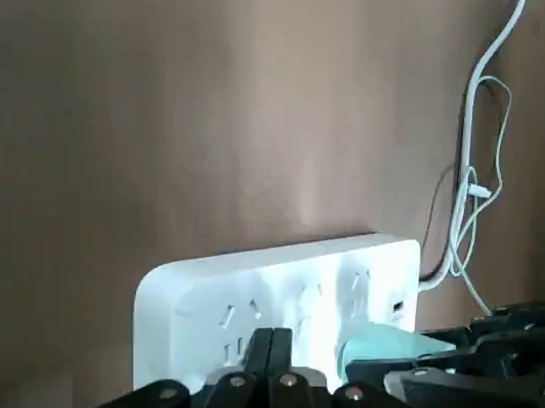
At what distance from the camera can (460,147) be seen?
0.362 metres

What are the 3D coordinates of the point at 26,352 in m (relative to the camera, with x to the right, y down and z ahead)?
(-0.076, 0.046, 0.125)

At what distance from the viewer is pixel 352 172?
24.2cm

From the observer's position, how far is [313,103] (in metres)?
0.211

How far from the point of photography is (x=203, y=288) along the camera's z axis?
0.461 ft

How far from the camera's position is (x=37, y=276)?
0.125 m

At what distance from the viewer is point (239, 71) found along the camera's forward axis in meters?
0.174

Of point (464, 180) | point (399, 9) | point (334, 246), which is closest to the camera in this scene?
point (334, 246)

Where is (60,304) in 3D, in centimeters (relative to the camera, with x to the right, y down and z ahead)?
(-6.9, 3.3, 13.1)

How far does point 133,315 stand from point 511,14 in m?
0.488

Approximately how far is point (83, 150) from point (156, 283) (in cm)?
5.1

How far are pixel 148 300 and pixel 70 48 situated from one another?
0.086 meters

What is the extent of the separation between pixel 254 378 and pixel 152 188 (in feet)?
0.257

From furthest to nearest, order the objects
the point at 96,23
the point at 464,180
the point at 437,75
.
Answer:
the point at 464,180 → the point at 437,75 → the point at 96,23

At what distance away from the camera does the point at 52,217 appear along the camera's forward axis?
0.418ft

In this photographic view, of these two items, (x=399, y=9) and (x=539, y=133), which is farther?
(x=539, y=133)

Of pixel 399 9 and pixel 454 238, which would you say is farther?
pixel 454 238

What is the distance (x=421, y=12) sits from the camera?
0.285 m

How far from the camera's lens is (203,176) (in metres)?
0.166

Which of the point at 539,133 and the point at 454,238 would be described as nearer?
the point at 454,238

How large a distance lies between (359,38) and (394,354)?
17.7 cm

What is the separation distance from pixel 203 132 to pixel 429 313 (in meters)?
0.281

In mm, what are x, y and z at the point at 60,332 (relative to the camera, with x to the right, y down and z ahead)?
(-69, 42, 131)
